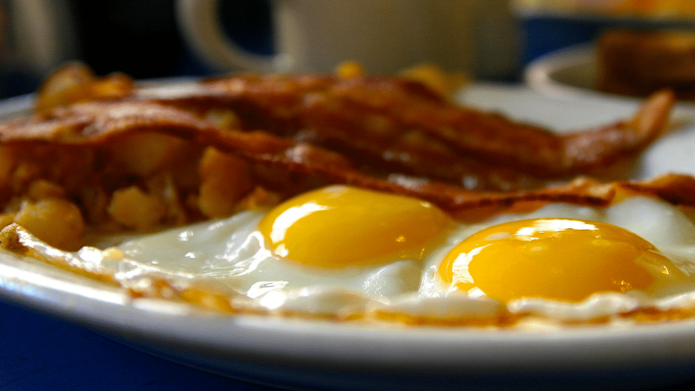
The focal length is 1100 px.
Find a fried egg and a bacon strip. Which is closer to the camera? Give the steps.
Fried egg: at (465, 258), depth ≈ 22.3 cm
Bacon strip: at (421, 127), depth ≈ 28.0 cm
Compare the depths: 22.3 < 28.0
Answer: fried egg
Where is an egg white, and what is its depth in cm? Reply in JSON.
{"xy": [424, 289], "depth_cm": 22.0}
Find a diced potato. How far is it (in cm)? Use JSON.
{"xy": [79, 87], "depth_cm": 28.8}
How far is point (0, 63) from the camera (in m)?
0.57
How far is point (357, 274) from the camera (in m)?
0.23
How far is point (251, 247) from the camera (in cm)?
23.5
